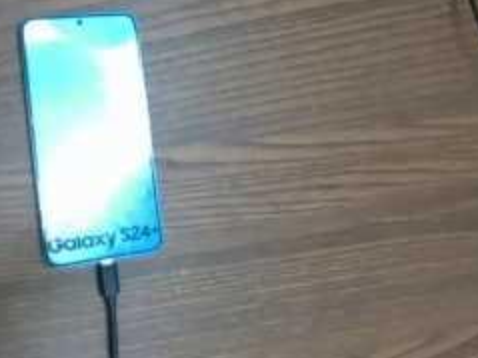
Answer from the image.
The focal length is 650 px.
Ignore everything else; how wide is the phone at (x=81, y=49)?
2.9 inches.

